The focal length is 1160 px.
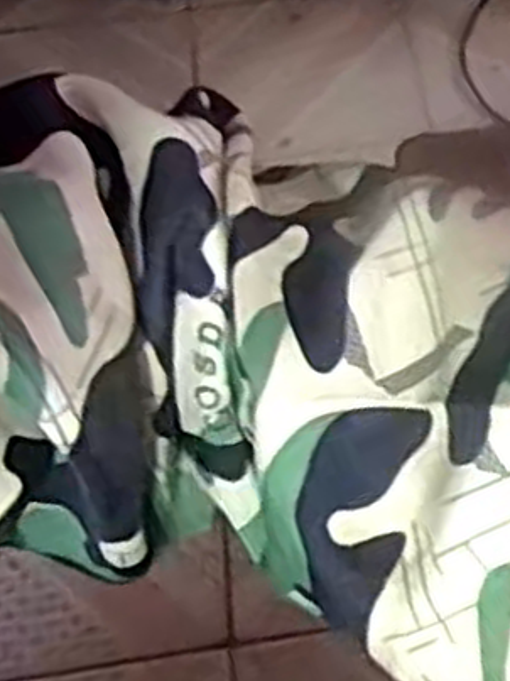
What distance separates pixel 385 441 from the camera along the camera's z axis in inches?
12.81

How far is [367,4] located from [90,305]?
4.384ft

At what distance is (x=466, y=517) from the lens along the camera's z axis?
0.305 metres

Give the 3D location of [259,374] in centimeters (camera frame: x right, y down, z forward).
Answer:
(0.2, 0.9, 33.4)

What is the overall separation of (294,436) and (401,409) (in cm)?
3.0

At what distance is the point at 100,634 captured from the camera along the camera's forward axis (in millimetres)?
1251

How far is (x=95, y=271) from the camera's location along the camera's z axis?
32.9 cm

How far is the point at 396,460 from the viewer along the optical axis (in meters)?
0.325

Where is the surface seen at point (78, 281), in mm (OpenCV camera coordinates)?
(-47, -16, 321)

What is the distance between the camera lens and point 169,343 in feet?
1.172

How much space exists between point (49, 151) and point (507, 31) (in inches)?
52.51

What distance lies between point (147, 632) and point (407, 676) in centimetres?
94.5

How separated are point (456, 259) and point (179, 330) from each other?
0.088 m

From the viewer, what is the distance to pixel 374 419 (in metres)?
0.329

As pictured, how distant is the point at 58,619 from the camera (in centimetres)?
126.2

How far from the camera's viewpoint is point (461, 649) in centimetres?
31.8

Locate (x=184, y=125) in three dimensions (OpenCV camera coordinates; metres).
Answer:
(-0.022, -0.067, 0.365)

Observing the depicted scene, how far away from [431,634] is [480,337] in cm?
7.9
